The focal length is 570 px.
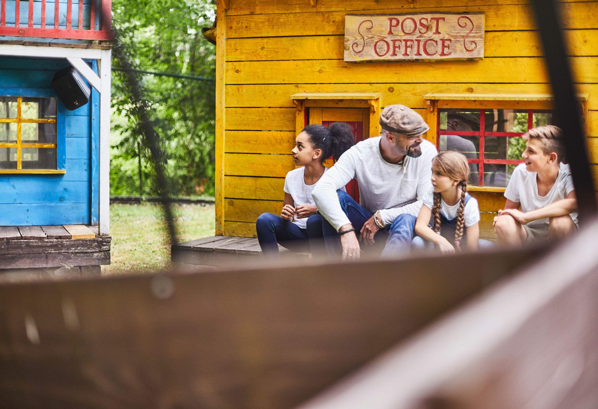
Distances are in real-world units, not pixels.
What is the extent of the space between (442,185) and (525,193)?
1.49 feet

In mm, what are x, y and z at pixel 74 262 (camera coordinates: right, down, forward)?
(-1976, 508, 4973)

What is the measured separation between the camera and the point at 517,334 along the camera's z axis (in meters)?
0.26

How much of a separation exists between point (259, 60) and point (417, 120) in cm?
222

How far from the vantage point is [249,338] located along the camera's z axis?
30 cm

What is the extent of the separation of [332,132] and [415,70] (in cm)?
114

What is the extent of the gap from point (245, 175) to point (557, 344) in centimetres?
444

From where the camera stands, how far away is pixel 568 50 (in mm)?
369

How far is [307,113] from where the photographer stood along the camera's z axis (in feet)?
14.7

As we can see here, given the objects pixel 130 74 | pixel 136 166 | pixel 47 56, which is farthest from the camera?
pixel 136 166

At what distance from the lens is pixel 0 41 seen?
5.03m

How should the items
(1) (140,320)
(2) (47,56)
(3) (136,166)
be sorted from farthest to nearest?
1. (3) (136,166)
2. (2) (47,56)
3. (1) (140,320)

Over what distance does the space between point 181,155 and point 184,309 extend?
95 centimetres

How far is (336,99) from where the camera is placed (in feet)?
14.2

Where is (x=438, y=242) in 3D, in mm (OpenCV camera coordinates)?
(586, 160, 2379)

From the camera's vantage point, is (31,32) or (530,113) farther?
(31,32)

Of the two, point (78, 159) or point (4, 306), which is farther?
point (78, 159)

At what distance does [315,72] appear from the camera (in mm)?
4426

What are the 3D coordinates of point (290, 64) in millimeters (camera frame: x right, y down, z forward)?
(-64, -1107, 4488)

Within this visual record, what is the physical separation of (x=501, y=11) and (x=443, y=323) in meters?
4.17

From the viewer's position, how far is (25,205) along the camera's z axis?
570cm

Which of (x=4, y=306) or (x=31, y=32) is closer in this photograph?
(x=4, y=306)

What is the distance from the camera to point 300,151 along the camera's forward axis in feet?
10.6
